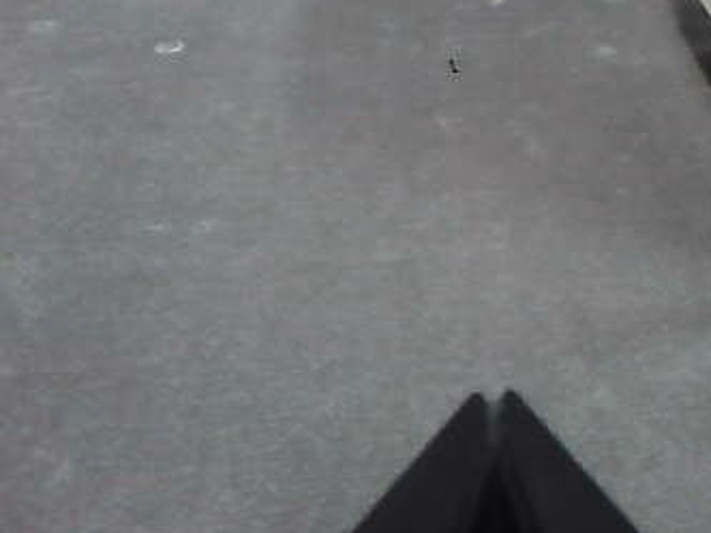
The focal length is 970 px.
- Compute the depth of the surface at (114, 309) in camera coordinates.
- About 34.3 cm
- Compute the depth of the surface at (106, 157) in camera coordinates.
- About 42.5 cm
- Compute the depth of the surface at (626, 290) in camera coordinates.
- About 32.5 cm
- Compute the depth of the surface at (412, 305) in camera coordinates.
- About 33.0 cm
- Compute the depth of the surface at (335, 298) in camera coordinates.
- About 33.7 cm
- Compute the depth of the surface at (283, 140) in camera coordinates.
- About 42.6 cm
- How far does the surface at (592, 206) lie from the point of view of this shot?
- About 36.6 cm
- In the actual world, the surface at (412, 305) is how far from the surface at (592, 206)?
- About 8.8 cm
